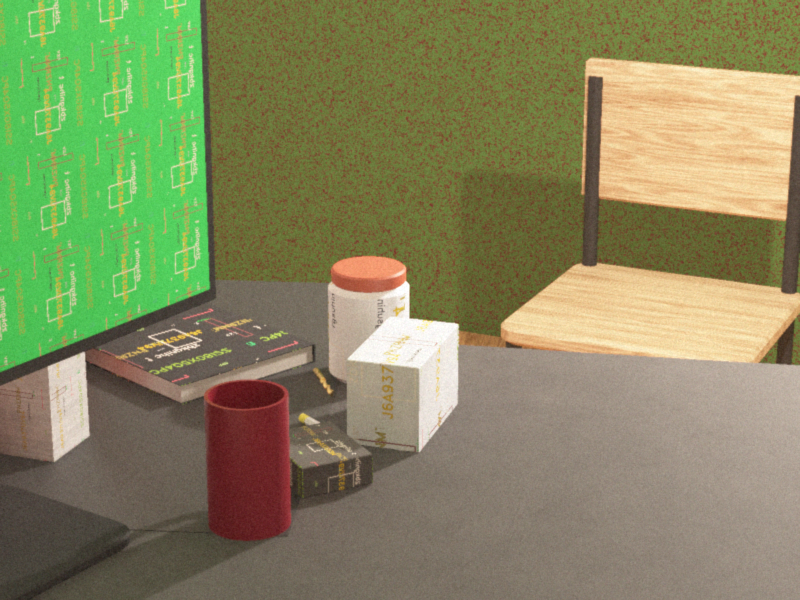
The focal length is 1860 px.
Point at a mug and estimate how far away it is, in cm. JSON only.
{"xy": [247, 459], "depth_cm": 147.2}
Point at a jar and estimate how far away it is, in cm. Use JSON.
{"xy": [362, 304], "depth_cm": 178.3}
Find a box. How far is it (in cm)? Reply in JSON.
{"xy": [326, 460], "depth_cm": 157.7}
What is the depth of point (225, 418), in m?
1.464
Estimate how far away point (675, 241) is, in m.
4.220
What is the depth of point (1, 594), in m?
1.386
